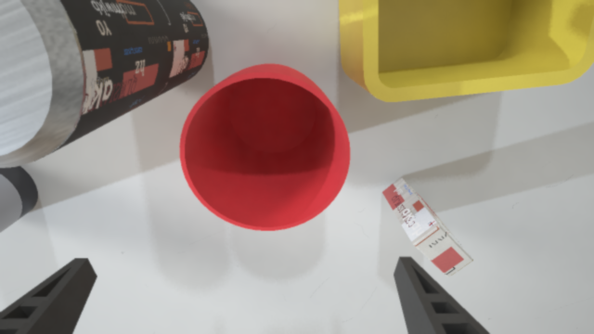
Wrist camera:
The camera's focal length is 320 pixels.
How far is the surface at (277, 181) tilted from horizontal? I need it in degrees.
86
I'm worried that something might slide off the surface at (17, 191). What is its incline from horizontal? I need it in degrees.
89
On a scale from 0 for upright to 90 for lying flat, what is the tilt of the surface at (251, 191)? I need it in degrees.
2
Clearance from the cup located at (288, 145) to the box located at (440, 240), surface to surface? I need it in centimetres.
6.4
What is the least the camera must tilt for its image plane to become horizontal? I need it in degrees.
23
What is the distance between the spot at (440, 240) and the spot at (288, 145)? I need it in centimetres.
10.6
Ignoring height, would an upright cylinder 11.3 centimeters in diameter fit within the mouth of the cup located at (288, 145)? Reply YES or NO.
NO.
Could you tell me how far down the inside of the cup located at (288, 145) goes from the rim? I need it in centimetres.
7.9
